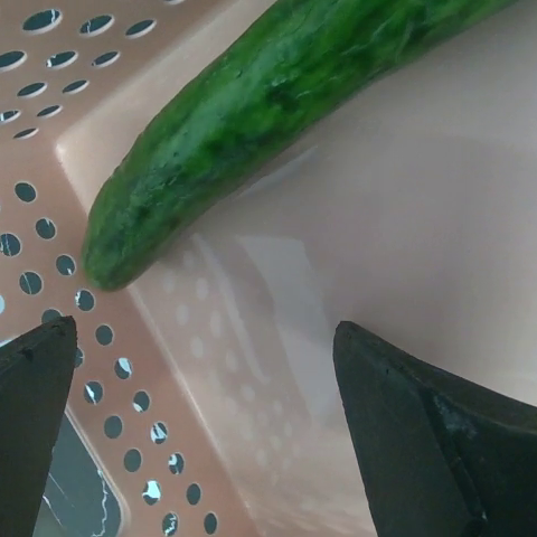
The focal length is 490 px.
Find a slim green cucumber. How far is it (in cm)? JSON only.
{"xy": [319, 45], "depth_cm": 9.4}
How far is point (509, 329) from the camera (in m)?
0.124
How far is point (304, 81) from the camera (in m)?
0.099
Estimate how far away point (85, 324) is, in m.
0.177
